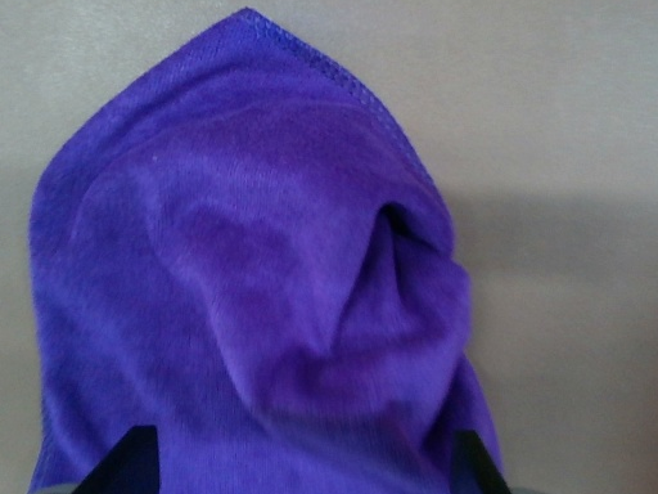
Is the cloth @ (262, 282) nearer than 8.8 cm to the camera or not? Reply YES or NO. NO
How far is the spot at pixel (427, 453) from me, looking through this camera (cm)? Around 17.6 cm.
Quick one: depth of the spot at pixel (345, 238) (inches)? The camera is 6.4 in from the spot at pixel (345, 238).
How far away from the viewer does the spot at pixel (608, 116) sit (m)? It's about 0.179 m away.
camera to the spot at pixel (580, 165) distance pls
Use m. The spot at pixel (580, 165) sits about 0.183 m away.
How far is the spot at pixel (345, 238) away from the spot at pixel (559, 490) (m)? About 0.155 m.
